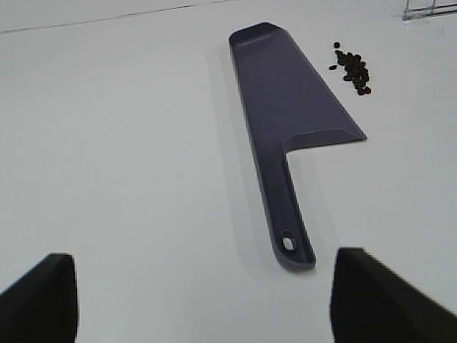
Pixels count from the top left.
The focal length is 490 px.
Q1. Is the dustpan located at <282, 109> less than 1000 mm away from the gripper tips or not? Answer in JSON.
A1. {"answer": true}

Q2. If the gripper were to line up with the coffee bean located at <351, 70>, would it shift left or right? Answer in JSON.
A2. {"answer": "right"}

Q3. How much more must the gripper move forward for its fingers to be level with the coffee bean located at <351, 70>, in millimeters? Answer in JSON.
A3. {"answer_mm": 414}

